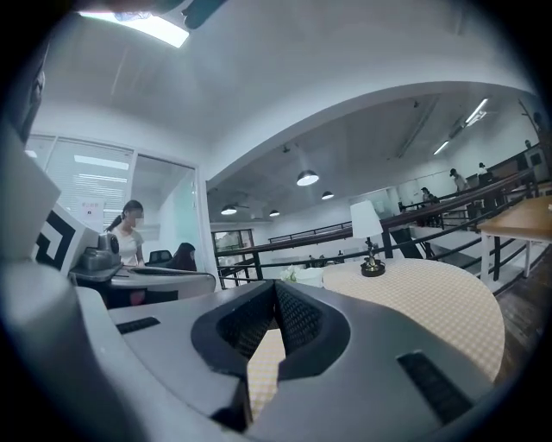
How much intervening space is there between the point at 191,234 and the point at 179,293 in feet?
6.282

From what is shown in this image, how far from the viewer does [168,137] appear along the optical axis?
1.430 metres

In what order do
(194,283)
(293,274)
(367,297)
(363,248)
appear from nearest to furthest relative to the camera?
1. (194,283)
2. (367,297)
3. (293,274)
4. (363,248)

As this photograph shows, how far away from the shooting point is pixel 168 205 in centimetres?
143.4

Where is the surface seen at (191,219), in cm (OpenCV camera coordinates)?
(-122.6, 2.8, 166.3)

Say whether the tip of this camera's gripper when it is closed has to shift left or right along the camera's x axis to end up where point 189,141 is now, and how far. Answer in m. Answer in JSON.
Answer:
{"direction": "left", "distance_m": 1.439}

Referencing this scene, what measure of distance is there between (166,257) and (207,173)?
143.8 centimetres

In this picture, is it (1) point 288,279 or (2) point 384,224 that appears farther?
(2) point 384,224

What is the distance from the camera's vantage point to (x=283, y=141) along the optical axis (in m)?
1.422

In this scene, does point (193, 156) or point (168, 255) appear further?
point (193, 156)

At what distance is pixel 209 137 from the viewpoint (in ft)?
6.769

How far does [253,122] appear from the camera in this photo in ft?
5.006

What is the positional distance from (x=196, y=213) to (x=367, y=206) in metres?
1.960

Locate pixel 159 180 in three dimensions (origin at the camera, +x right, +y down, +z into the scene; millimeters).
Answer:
(-1544, -489, 1341)

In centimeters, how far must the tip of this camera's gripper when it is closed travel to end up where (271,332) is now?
39.1

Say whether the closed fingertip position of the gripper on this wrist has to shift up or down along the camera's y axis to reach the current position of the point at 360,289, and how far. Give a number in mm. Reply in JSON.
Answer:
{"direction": "down", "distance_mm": 253}

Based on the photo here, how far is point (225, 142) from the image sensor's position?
5.961 feet

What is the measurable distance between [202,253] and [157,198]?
93.5cm

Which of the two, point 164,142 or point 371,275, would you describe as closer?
point 371,275

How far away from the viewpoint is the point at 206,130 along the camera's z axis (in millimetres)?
2031

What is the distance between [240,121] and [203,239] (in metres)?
1.833

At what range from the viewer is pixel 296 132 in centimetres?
130.8

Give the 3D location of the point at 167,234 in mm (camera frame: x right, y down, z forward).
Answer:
(-1403, 215, 1378)

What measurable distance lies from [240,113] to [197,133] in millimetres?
862

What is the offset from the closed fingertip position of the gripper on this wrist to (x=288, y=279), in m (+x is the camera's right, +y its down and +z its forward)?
(0.076, 0.303, 0.601)

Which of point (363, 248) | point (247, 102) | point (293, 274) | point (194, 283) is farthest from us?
point (363, 248)

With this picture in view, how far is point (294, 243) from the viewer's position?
4.047ft
